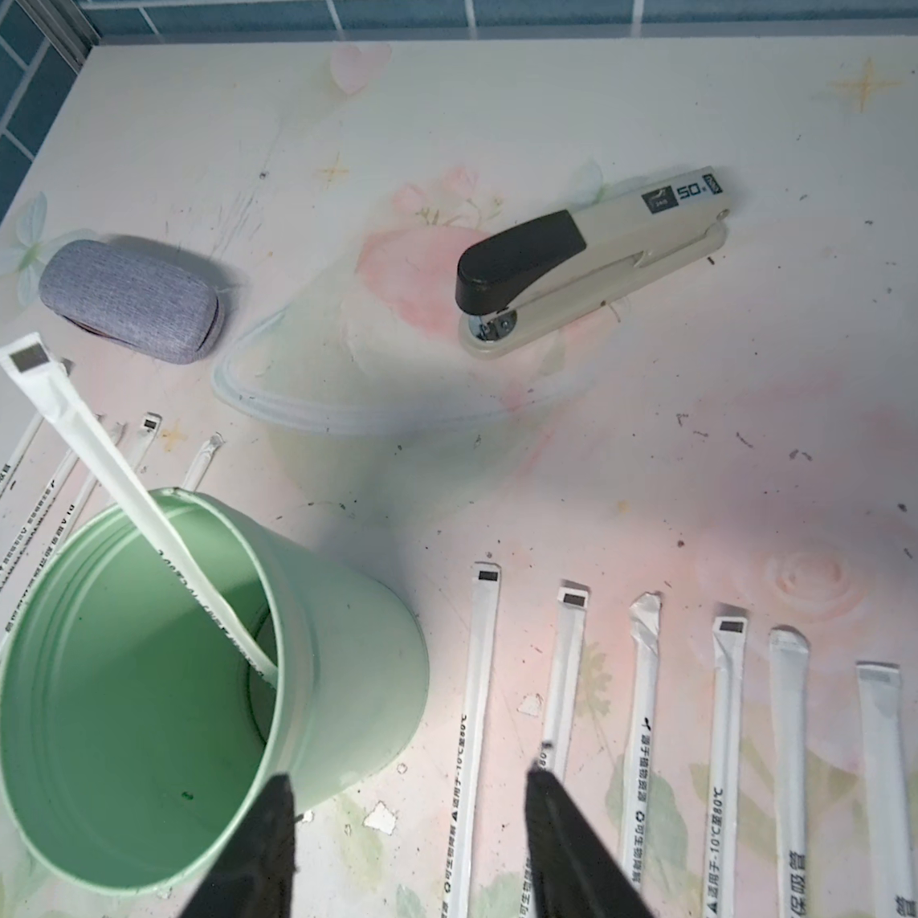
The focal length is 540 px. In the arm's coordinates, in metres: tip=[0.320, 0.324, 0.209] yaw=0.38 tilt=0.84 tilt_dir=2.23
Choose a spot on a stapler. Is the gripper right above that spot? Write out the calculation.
Stapler: at (567, 261)
Going straight down, the gripper lands at: (512, 726)
Offset right in the image ≈ 0.047 m
Offset up in the image ≈ 0.212 m
Image right, in the arm's axes = (cos(yaw), sin(yaw)) = (cos(0.38), sin(0.38)) = (0.929, 0.371)
Image up, in the arm's axes = (-sin(yaw), cos(yaw)) = (-0.371, 0.929)
Move = offset right × image right + offset up × image up = 0.047 × (0.929, 0.371) + 0.212 × (-0.371, 0.929) = (-0.035, 0.214) m
Goal = tip + move = (0.320, 0.324) + (-0.035, 0.214) = (0.285, 0.538) m
Length of the move = √((-0.035)² + 0.214²) = 0.217 m
Lined up (within 0.02 m)? 0.217 ≥ 0.02, so no
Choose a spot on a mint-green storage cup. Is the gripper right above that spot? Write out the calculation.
Mint-green storage cup: at (144, 730)
Going straight down, the gripper lands at: (512, 726)
Offset right in the image ≈ -0.138 m
Offset up in the image ≈ 0.000 m
Image right, in the arm's axes = (cos(yaw), sin(yaw)) = (cos(0.38), sin(0.38)) = (0.929, 0.371)
Image up, in the arm's axes = (-sin(yaw), cos(yaw)) = (-0.371, 0.929)
Move = offset right × image right + offset up × image up = -0.138 × (0.929, 0.371) + 0.000 × (-0.371, 0.929) = (-0.128, -0.051) m
Goal = tip + move = (0.320, 0.324) + (-0.128, -0.051) = (0.192, 0.273) m
Length of the move = √((-0.128)² + (-0.051)²) = 0.138 m
Lined up (within 0.02 m)? 0.138 ≥ 0.02, so no
